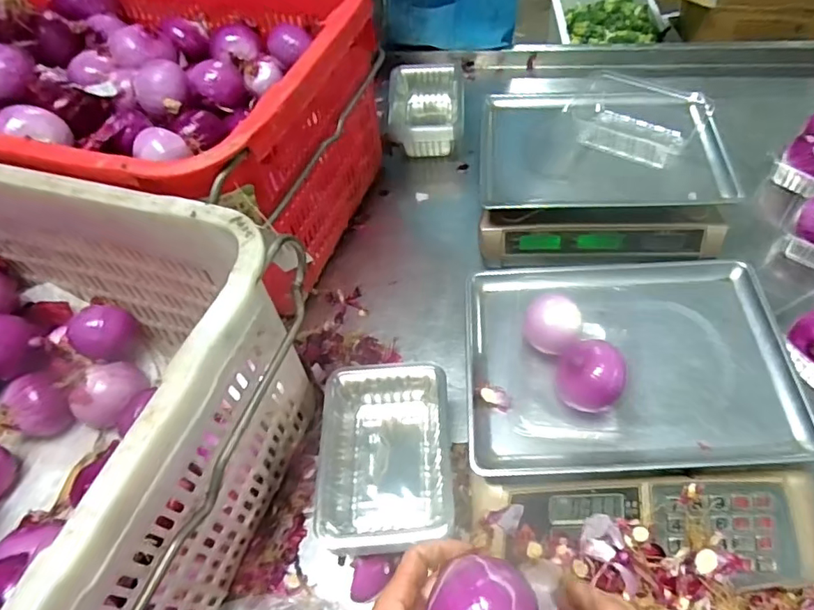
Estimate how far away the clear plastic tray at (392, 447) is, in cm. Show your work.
Endpoints: (383, 365), (383, 553)
Physical size ≈ 19.9 cm
Size in pixels = 553 − 365 = 188 px
Focal length ≈ 520 px
Distance = focal length × physical size ÷ size in pixels = 520 × 19.9 ÷ 188 = 55.0 cm
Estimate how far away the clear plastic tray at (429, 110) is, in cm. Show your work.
Endpoints: (425, 64), (425, 158)
Physical size ≈ 16.5 cm
Size in pixels = 158 − 64 = 94 px
Distance = focal length × physical size ÷ size in pixels = 520 × 16.5 ÷ 94 = 91.3 cm
